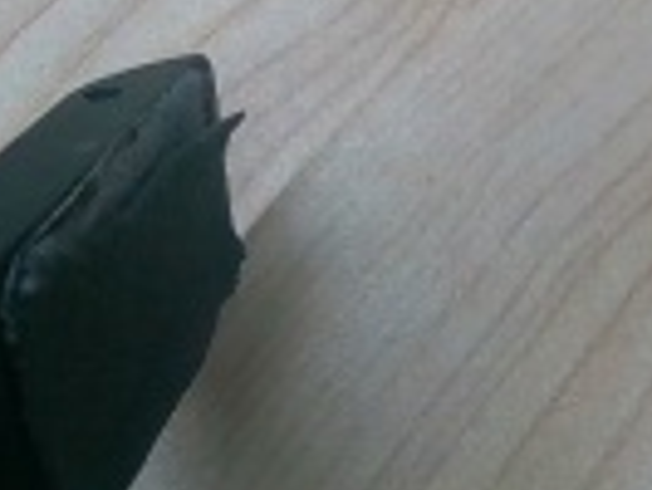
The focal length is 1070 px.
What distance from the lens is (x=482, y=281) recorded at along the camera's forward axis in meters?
0.102

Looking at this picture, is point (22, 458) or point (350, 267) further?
point (350, 267)

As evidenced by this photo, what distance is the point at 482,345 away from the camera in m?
0.100

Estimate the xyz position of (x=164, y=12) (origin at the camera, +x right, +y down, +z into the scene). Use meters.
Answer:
(-0.017, -0.025, 0.118)

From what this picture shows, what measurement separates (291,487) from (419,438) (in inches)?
0.46

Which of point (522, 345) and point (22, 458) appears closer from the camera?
point (22, 458)

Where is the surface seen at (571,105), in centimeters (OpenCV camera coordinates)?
(2.5, -1.4, 10.6)

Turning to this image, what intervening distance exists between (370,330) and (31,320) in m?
0.040

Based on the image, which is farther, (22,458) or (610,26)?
(610,26)

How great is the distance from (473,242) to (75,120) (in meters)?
0.039

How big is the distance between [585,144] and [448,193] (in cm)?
1.5

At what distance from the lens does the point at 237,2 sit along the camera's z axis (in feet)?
0.383

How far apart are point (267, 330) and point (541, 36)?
41mm

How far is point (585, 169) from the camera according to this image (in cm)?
10.3

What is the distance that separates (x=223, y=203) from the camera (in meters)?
0.099

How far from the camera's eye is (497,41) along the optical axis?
110 millimetres

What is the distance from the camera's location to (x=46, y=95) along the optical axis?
11.7cm

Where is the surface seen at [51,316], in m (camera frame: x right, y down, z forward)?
(-0.016, 0.004, 0.070)

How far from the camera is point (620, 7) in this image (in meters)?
0.109

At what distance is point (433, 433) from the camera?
0.098 meters
